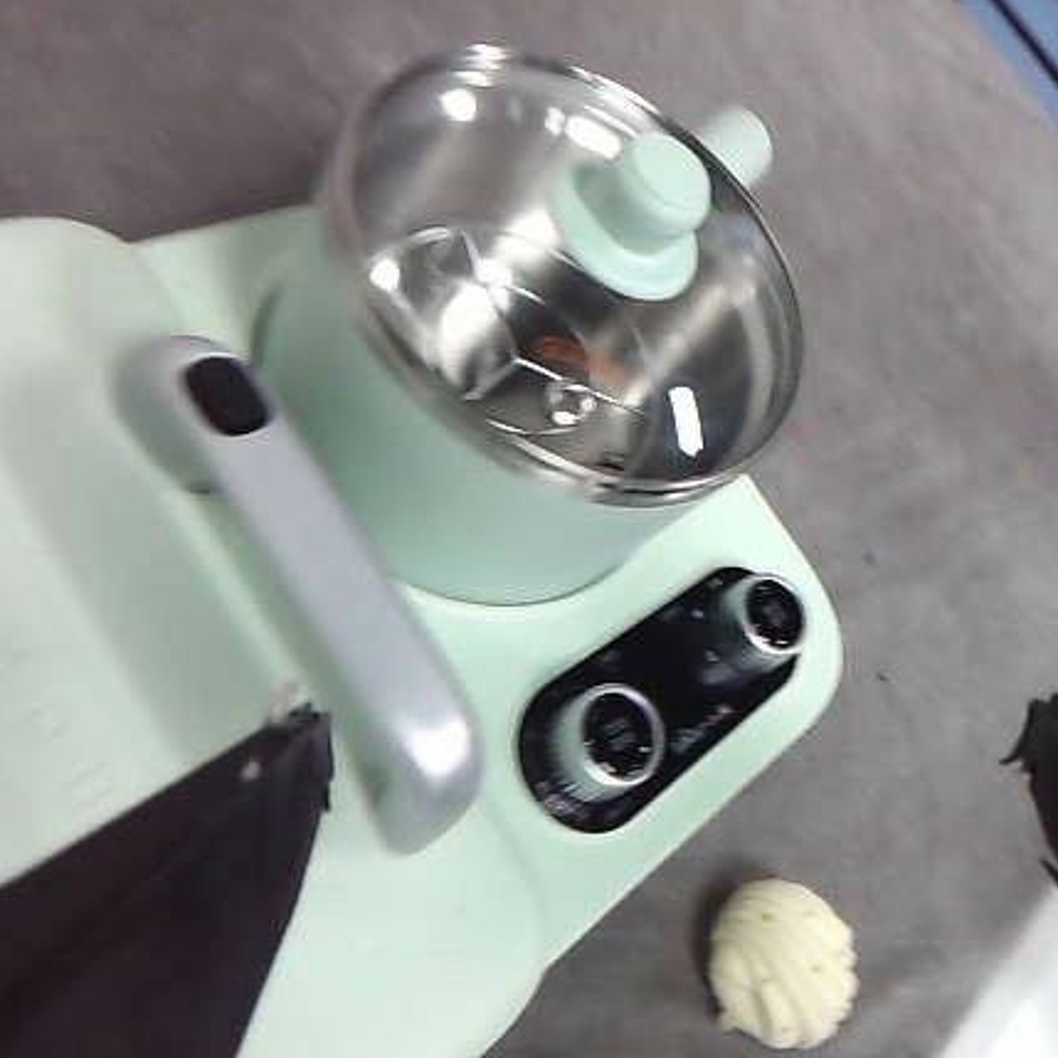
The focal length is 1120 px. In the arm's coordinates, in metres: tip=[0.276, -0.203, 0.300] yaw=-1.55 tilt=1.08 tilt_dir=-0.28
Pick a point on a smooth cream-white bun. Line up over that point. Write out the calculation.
Smooth cream-white bun: pixel (780, 970)
Going straight down, the gripper lands at: (292, 1034)
Gap right in the picture ~ 0.175 m
Gap up in the picture ~ 0.044 m
Picture right, in the arm's axes = (cos(yaw), sin(yaw)) = (cos(-1.55), sin(-1.55)) = (0.021, -1.000)
Picture up, in the arm's axes = (-sin(yaw), cos(yaw)) = (1.000, 0.021)
Move = gap right * picture right + gap up * picture up = 0.175 * (0.021, -1.000) + 0.044 * (1.000, 0.021) = (0.048, -0.174) m
Target = tip + move = (0.276, -0.203) + (0.048, -0.174) = (0.324, -0.377) m
Length of the move = sqrt(0.048**2 + (-0.174)**2) = 0.180 m
Already lined up (within 0.02 m)? 0.180 >= 0.02, so no
